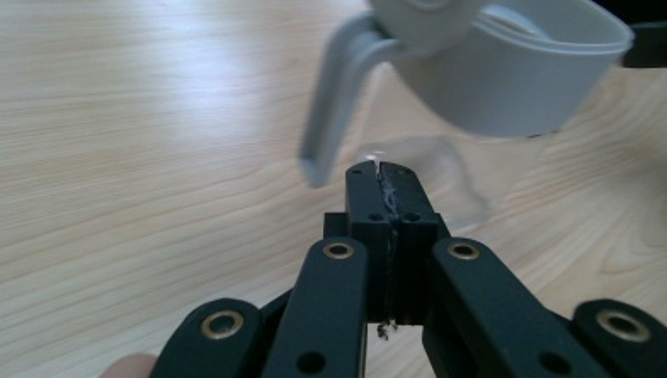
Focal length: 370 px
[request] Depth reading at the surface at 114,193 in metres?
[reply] 0.17
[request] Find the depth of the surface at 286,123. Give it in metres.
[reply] 0.22
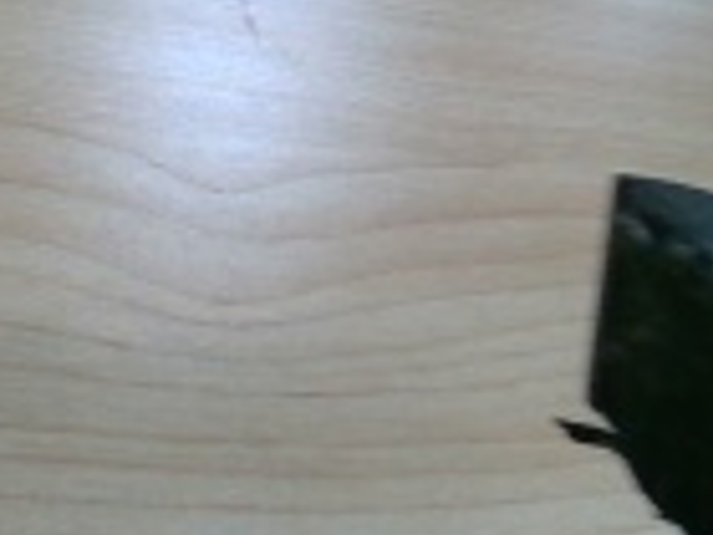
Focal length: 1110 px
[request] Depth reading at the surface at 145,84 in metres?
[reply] 0.20
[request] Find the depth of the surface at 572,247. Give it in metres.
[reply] 0.21
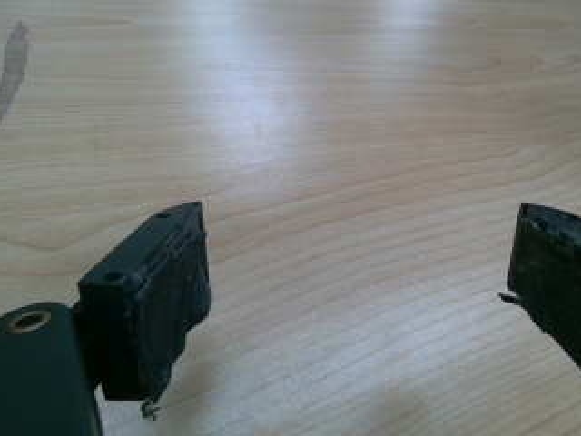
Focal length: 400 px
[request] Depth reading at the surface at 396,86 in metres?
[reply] 0.23
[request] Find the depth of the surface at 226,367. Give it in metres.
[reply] 0.11
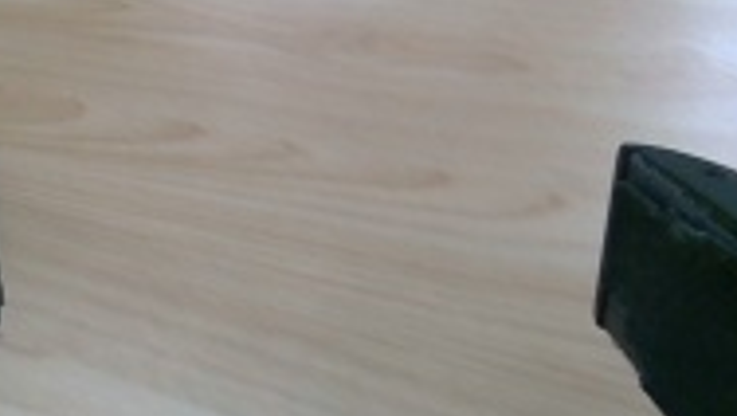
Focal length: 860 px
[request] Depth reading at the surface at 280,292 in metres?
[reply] 0.24
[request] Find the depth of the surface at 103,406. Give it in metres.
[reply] 0.22
